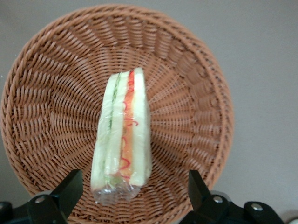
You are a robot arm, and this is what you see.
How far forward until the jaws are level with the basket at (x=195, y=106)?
Counting only the direction the gripper points, the basket at (x=195, y=106) is ahead of the jaw tips by 105 mm.
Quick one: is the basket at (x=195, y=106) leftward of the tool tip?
No.
